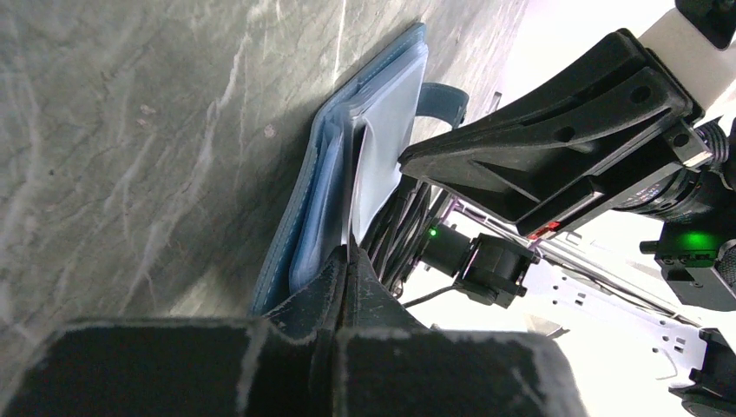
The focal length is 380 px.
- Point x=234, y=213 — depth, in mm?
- 120 mm.
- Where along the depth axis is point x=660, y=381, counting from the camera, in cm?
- 40.8 cm.
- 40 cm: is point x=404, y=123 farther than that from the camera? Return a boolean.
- False
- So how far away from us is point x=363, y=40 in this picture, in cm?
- 14.0 cm.
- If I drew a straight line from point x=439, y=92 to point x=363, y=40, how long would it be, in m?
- 0.076 m.
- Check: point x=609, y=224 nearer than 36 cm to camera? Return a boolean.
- False
